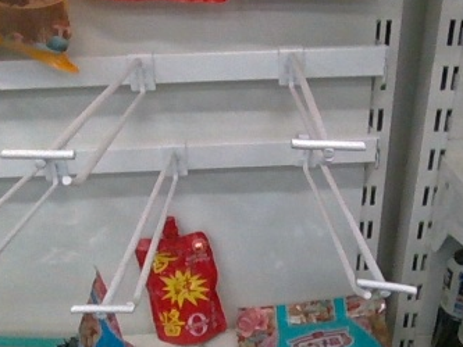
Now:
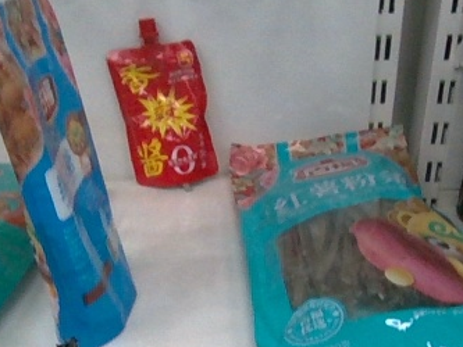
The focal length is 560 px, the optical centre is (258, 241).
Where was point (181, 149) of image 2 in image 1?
[196, 316]
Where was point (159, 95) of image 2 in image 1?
[177, 273]
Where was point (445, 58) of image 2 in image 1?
[418, 238]
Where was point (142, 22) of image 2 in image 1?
[164, 220]
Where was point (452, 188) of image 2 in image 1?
[426, 333]
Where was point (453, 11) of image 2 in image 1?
[424, 204]
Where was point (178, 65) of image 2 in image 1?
[193, 251]
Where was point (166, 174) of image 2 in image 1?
[183, 335]
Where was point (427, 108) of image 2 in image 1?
[404, 269]
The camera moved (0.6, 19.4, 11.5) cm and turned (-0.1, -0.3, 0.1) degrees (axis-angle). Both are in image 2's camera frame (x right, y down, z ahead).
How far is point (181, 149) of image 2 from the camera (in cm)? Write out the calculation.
Same point in image 1: (196, 316)
Lens distortion: small
With the camera's turn undone = (196, 316) rotated by (0.1, 0.3, -0.1) degrees = (199, 315)
Parallax in y = 315 - 149 = 166 px
Pixels from centre = 315 - 241 = 74 px
Depth = (focal length × move down - pixels from centre × move ahead) / parallax = (560 × 19.4 - 74 × 11.5) / 166 = (10864 - 851) / 166 = 10013 / 166 = 60.3 cm
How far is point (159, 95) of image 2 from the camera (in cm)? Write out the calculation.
Same point in image 1: (177, 273)
Lens distortion: small
With the camera's turn undone = (177, 273) rotated by (0.1, 0.3, -0.1) degrees = (180, 272)
Parallax in y = 272 - 95 = 177 px
Pixels from centre = 272 - 241 = 31 px
Depth = (focal length × move down - pixels from centre × move ahead) / parallax = (560 × 19.4 - 31 × 11.5) / 177 = (10864 - 356.5) / 177 = 10507.5 / 177 = 59.4 cm
